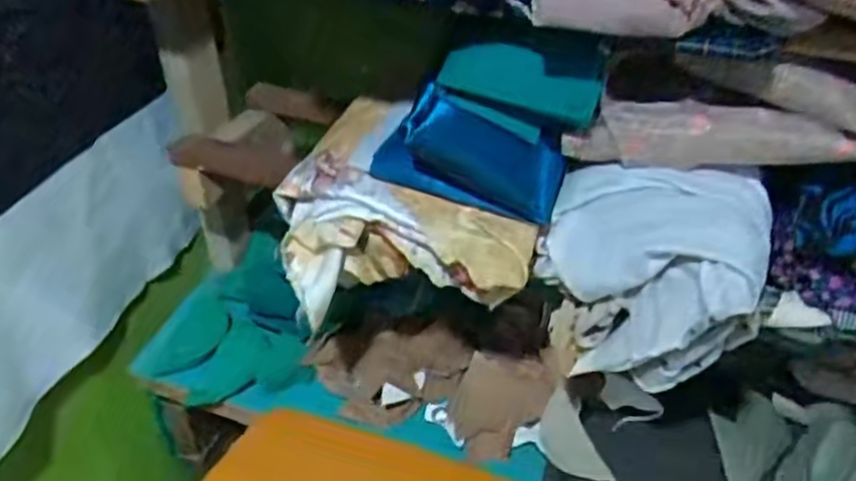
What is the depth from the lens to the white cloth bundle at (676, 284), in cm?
62.8
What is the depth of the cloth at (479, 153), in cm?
64.6
